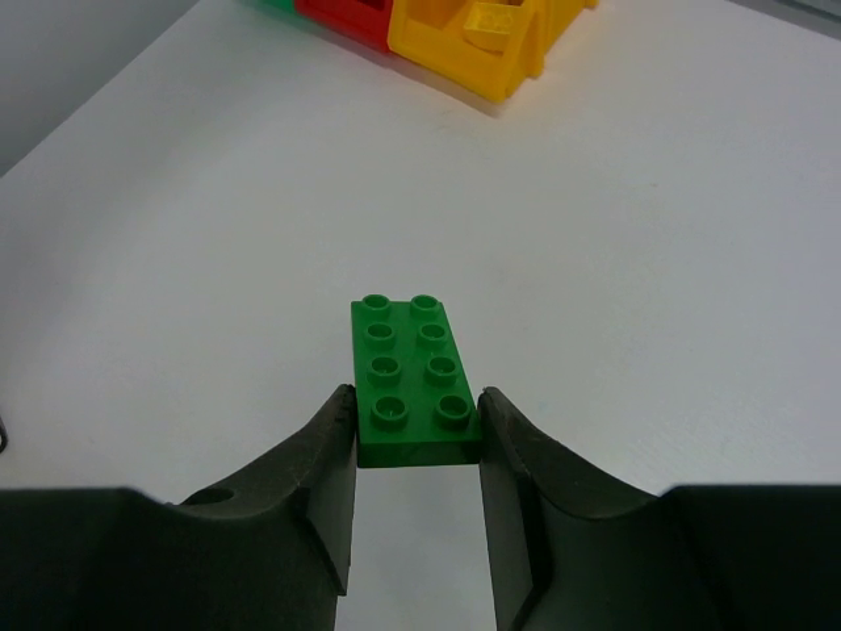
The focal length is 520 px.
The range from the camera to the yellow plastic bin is 397 mm.
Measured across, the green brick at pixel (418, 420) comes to 30 mm.
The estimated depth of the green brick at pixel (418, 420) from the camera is 130 mm.
